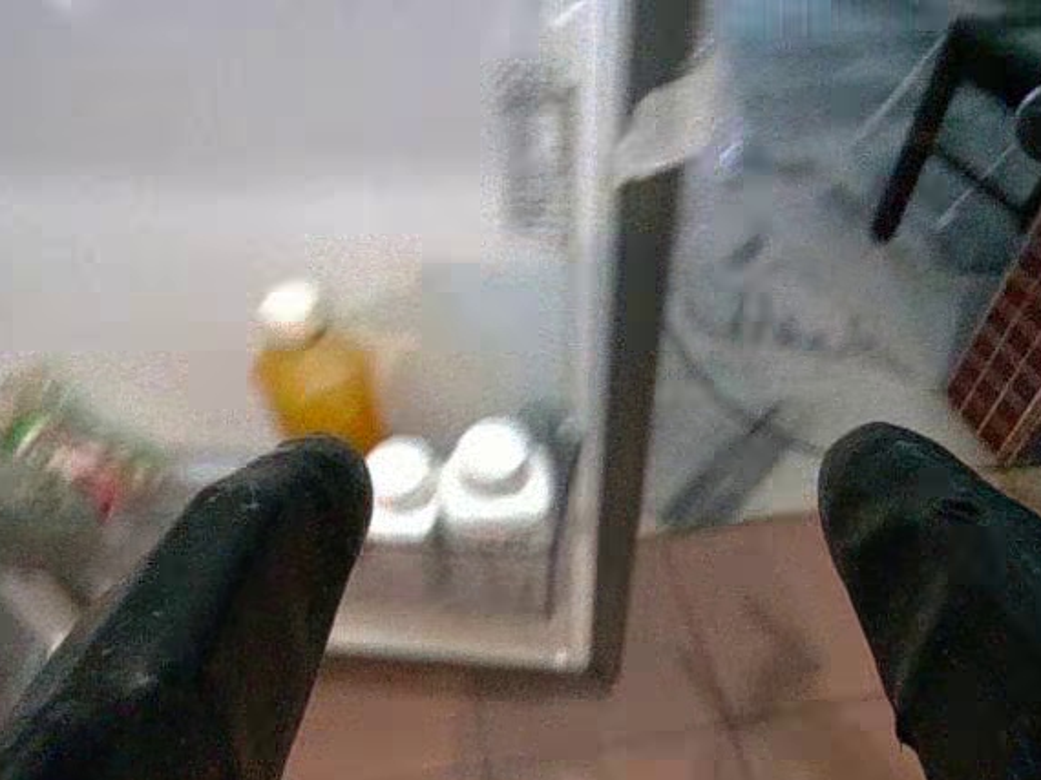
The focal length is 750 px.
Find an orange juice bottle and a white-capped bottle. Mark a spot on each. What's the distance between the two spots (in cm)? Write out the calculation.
Orange juice bottle: at (313, 375), depth: about 40.6 cm
White-capped bottle: at (495, 488), depth: about 41.1 cm
Gap in the image plane: about 11.7 cm
Depth gap = 41.1 - 40.6 = 0.5 cm
Straight-line distance = sqrt(gap in the image plane^2 + depth gap^2) = sqrt(11.7^2 + 0.5^2) = 11.7 cm
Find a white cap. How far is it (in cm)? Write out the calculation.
Pixel: (293, 315)
Edges: (263, 326), (324, 301)
Size in pixels = sqrt((324 - 263)^2 + (326 - 301)^2) = 66 px
Physical size: about 3.4 cm
Depth = focal length * physical size / size in pixels = 750 * 3.4 / 66 = 38.6 cm
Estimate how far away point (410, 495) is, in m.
0.422
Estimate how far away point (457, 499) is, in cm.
42.5
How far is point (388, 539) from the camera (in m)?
0.432
